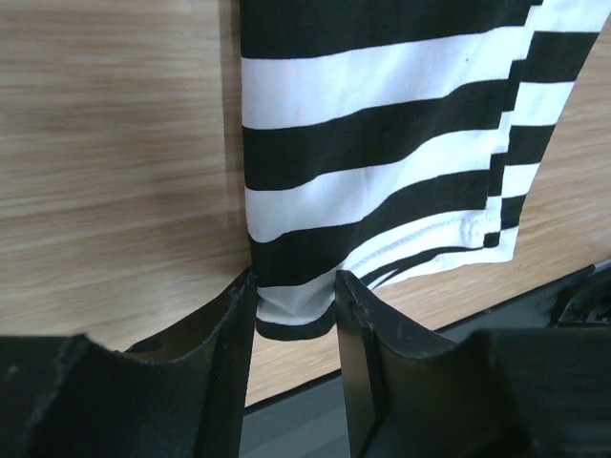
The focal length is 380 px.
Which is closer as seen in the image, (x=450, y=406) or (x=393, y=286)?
(x=450, y=406)

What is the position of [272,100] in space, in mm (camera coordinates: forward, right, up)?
(110, -10, 38)

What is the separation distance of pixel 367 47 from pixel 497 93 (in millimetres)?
66

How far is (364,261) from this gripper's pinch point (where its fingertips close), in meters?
0.03

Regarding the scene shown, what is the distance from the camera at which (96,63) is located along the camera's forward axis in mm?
93

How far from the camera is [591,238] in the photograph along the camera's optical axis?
29.3 centimetres

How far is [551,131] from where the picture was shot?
0.17 meters

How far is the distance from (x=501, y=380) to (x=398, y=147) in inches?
4.46

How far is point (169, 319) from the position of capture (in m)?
0.14

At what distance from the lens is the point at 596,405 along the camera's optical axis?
30mm

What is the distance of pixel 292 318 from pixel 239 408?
0.06 m

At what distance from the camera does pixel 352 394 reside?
0.331 feet

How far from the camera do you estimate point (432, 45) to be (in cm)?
12.4

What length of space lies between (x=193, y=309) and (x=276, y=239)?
4.5cm

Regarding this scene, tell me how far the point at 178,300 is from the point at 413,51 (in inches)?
4.76

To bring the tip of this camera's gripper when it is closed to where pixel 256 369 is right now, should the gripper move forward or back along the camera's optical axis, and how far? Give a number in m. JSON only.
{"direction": "forward", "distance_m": 0.034}

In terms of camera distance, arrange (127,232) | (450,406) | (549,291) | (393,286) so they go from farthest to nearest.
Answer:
(549,291) → (393,286) → (127,232) → (450,406)

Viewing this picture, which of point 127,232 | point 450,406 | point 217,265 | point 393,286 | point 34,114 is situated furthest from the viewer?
point 393,286

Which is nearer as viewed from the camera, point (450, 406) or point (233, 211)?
point (450, 406)

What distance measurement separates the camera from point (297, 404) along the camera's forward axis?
212 mm

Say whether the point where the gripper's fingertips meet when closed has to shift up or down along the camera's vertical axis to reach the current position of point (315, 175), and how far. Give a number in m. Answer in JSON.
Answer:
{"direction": "up", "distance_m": 0.037}

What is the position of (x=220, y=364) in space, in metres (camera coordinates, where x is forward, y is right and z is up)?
(0.078, -0.018, -0.028)

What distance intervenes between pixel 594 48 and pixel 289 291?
186 millimetres

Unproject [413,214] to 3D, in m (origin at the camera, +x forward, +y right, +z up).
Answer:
(0.164, 0.047, 0.007)

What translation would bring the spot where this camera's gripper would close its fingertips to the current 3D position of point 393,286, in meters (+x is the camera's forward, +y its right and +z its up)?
(0.052, 0.050, -0.012)

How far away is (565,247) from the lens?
0.28 m

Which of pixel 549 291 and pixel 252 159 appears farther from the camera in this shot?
pixel 549 291
